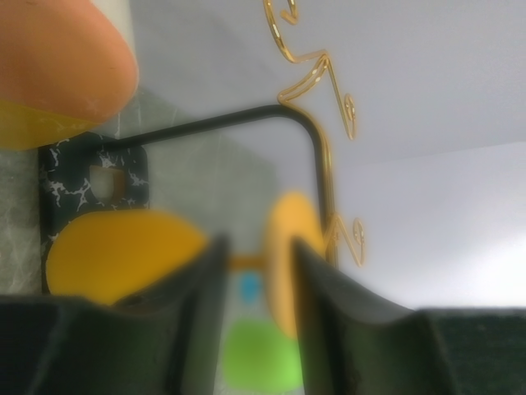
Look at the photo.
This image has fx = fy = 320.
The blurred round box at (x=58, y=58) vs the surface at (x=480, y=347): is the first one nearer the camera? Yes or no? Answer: no
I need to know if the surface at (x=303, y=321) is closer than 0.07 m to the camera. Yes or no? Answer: no
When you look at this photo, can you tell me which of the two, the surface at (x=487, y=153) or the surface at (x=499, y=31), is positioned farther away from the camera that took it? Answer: the surface at (x=487, y=153)
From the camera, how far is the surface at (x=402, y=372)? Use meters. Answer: roughly 0.039 m
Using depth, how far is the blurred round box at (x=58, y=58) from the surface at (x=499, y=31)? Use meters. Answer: roughly 0.493 m
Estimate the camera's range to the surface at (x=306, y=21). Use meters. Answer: roughly 0.373 m
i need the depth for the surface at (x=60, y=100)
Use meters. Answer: roughly 0.157 m
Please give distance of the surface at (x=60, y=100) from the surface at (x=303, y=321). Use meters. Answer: roughly 0.153 m
